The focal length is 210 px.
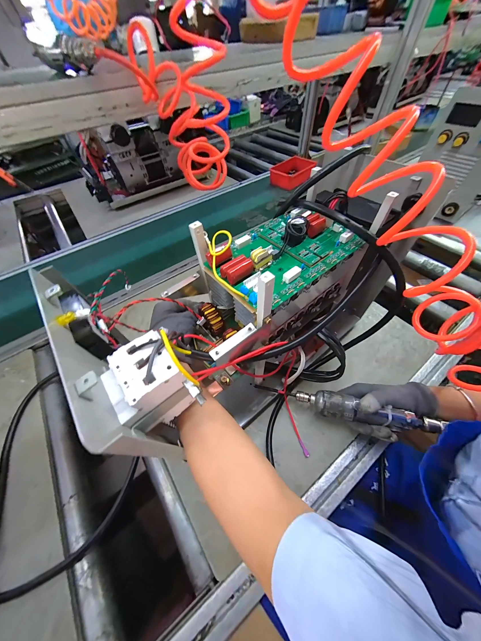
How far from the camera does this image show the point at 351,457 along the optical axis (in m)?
0.359

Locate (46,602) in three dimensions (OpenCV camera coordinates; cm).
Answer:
(-26.5, 38.6, 28.4)

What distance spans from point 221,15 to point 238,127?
72.5 cm

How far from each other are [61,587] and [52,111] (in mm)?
723

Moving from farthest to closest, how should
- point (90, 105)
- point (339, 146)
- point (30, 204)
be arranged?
point (30, 204) → point (90, 105) → point (339, 146)

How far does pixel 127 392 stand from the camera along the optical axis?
6.39 inches

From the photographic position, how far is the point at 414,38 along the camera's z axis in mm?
628

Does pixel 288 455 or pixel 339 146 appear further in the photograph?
pixel 288 455

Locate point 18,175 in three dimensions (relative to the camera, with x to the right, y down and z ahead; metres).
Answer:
(-1.957, -1.270, 1.852)

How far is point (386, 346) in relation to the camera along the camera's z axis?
472 millimetres

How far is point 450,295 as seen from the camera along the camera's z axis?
0.904ft

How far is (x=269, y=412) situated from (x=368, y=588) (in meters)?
0.259

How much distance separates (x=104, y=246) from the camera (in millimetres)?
761

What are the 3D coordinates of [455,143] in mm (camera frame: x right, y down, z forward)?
(612, -504, 598)

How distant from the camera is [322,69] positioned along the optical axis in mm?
217

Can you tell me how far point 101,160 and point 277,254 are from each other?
1140 mm

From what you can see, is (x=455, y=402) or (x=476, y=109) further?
(x=476, y=109)

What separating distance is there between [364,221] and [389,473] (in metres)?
0.489

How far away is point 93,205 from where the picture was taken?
2.949 ft

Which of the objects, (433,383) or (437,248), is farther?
(437,248)

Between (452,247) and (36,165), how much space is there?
302.4 cm

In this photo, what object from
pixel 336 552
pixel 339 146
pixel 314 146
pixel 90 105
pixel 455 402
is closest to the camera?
pixel 336 552

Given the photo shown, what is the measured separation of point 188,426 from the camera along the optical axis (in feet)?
0.736
